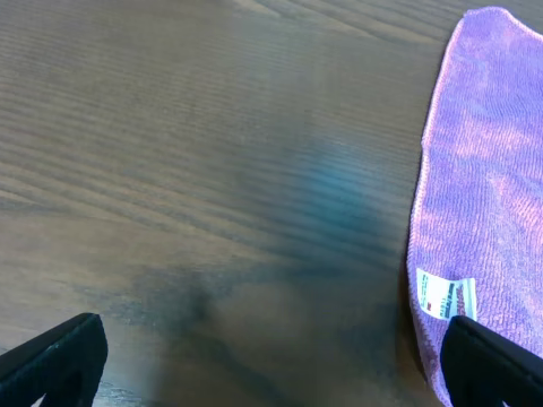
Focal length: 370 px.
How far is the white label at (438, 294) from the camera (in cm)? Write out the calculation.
Physical size: about 2.9 cm
Edge pixels: (417, 294), (474, 294)
Size in the image = 474 - 417 = 57 px
Depth = focal length * physical size / size in the image = 370 * 2.9 / 57 = 18.8 cm
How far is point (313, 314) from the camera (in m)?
0.177
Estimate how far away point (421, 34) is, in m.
0.280
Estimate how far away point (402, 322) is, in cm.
18.0
